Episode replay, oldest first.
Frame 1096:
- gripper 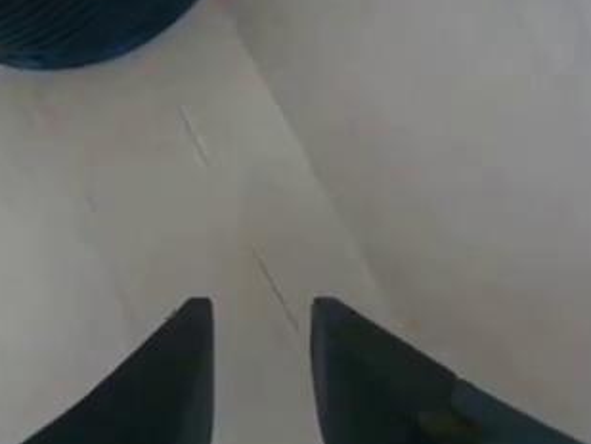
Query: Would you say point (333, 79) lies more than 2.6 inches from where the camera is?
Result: yes
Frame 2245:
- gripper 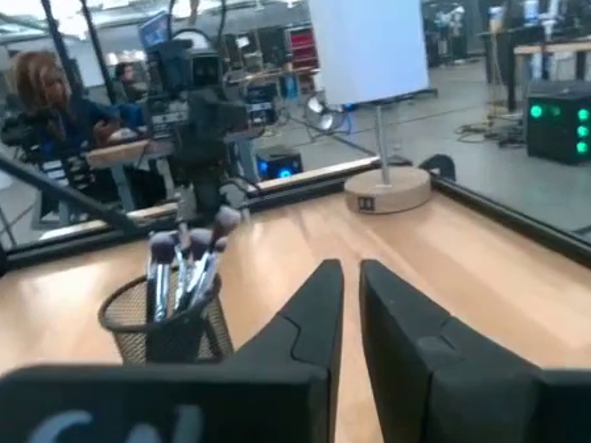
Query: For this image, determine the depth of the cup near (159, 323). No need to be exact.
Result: 12 inches
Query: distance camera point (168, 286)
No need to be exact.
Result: 14 inches
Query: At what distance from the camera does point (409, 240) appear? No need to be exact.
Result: 25 inches
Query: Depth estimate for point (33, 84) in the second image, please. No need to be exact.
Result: 98 inches
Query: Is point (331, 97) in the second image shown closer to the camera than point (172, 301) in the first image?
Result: no
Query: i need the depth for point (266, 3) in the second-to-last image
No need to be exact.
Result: 5 inches
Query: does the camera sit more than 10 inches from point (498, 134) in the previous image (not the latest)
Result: no
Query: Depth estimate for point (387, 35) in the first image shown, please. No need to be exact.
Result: 5 inches
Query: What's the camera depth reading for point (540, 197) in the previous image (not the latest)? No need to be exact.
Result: 5 inches
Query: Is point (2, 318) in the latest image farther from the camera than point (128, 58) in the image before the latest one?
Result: yes
